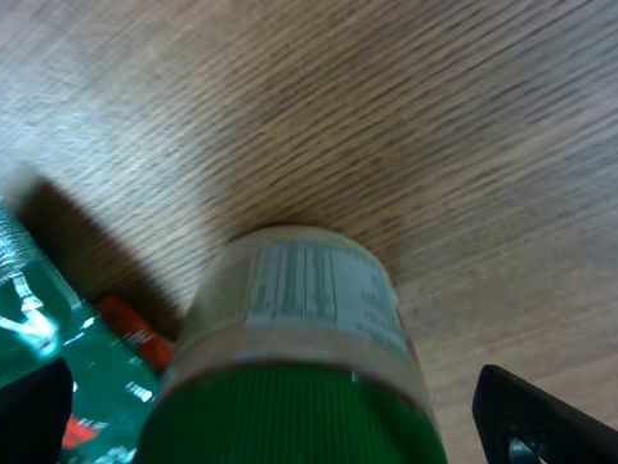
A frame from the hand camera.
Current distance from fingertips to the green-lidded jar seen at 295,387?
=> 23 millimeters.
